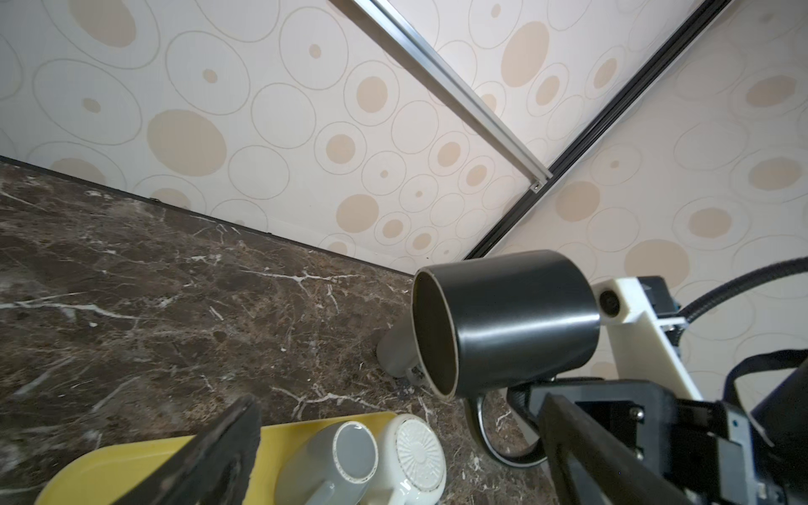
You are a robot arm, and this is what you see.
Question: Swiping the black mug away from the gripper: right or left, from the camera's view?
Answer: right

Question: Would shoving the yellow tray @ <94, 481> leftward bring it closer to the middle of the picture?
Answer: no

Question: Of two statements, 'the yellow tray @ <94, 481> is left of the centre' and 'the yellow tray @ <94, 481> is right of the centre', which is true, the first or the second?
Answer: the first

